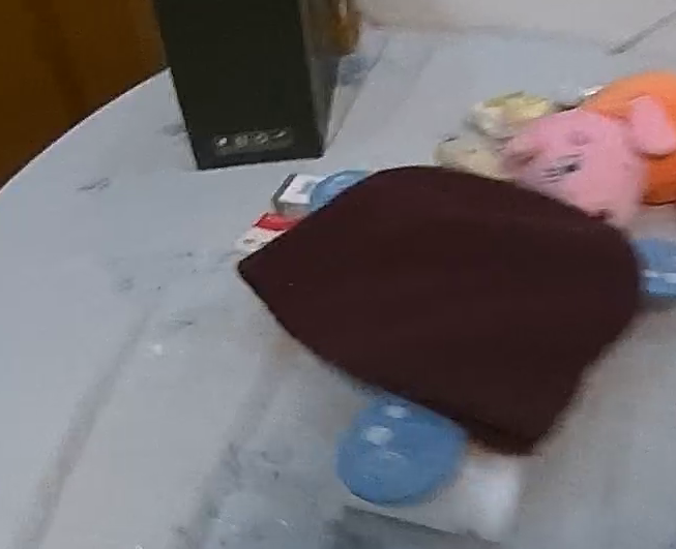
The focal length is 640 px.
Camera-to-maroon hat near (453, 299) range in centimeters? About 30.9 cm.
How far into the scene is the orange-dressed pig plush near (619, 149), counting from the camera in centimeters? 39.9 cm from the camera.
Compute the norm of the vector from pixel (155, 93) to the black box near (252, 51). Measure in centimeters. Roughly 26.2 cm in a straight line.
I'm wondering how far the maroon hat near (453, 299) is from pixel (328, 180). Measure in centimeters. Looks like 17.2 cm.
